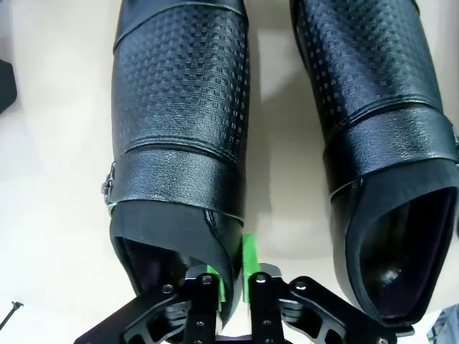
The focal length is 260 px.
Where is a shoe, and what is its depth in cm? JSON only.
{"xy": [176, 183], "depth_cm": 10.3}
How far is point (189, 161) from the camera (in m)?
0.105
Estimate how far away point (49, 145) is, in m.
0.203
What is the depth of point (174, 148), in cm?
10.6
